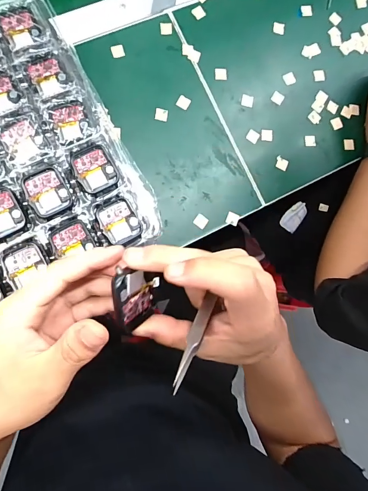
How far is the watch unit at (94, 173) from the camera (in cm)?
31.0
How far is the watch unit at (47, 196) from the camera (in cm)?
30.2
